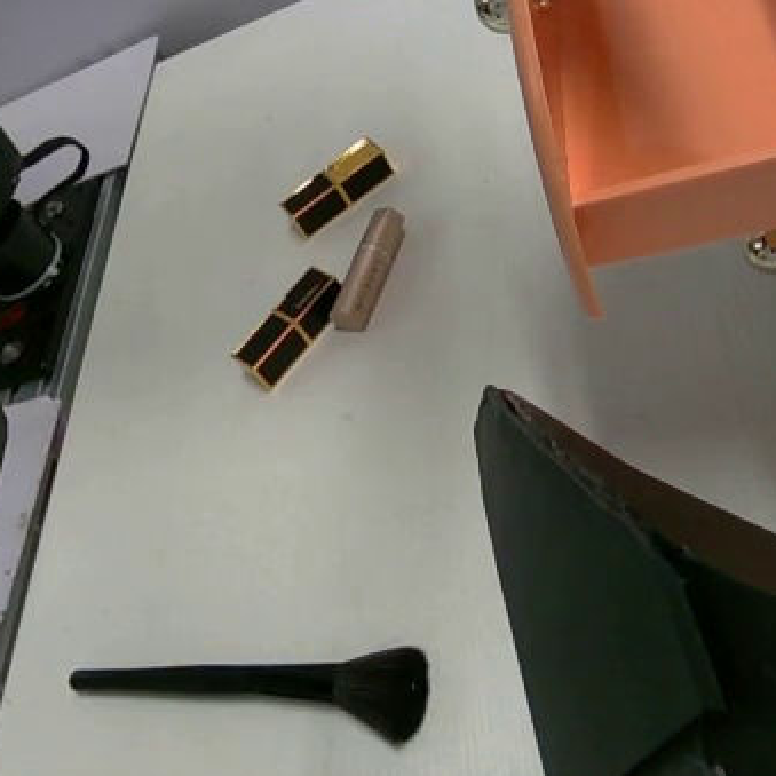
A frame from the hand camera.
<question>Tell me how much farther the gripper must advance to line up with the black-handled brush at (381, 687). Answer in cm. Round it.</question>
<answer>3 centimetres</answer>
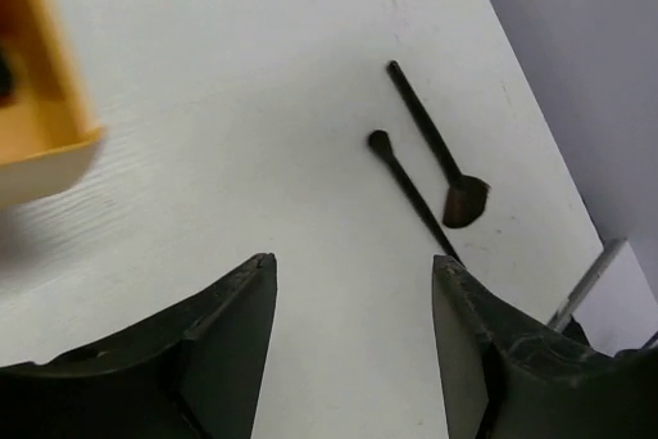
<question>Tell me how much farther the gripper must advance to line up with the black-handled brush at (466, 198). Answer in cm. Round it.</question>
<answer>27 centimetres</answer>
